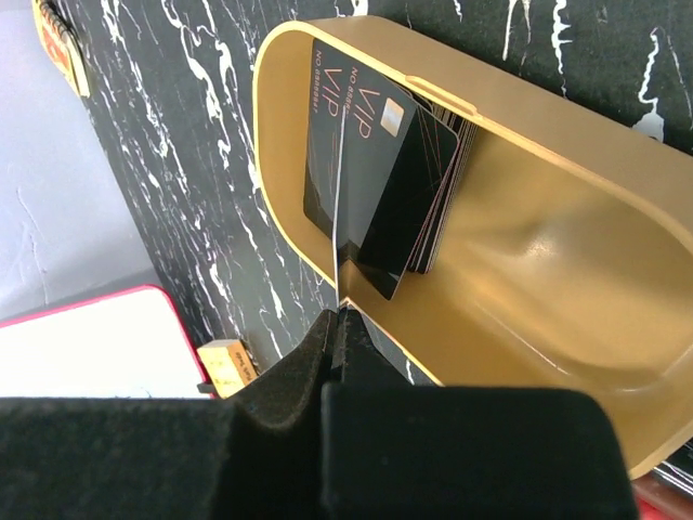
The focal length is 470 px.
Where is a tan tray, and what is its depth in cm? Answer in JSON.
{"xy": [596, 291], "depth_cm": 16.2}
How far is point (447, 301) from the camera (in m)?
0.205
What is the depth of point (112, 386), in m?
0.591
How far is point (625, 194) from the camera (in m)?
0.100
